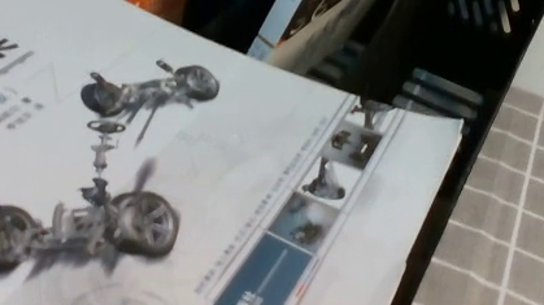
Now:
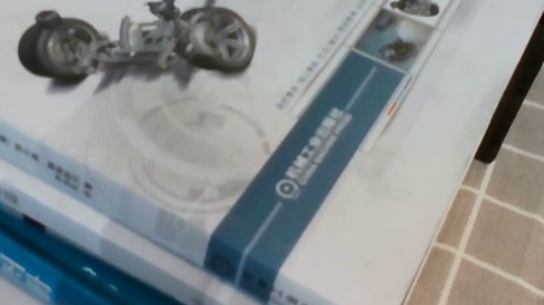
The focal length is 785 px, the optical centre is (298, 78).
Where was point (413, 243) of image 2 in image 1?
out of view
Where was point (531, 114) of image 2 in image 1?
[439, 273]
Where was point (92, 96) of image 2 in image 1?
[24, 284]
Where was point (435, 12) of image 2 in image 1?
[342, 195]
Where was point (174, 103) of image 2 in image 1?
[100, 289]
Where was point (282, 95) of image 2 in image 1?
[200, 279]
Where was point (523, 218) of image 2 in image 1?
out of view
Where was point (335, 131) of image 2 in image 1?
out of view
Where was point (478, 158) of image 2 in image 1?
out of view
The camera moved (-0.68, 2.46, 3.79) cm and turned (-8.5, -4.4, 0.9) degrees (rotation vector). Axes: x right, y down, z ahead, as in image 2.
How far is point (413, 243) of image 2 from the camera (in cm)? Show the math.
In image 1: out of view, so can't triangulate
Depth by eye ~ 22.3 cm
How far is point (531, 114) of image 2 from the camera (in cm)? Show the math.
In image 1: (439, 273)
Lens distortion: small
With the camera's turn undone = (439, 273) rotated by (8.5, 4.4, -0.9) degrees = (500, 152)
Shift in y = 152 - 114 = 38 px
Pixels from centre = 152 - 78 = 74 px
Depth = (focal length * move down - pixels from centre * move ahead) / shift = (785 * 2.46 - 74 * 3.79) / 38 = (1931.1 - 280.46) / 38 = 1650.64 / 38 = 43.4 cm
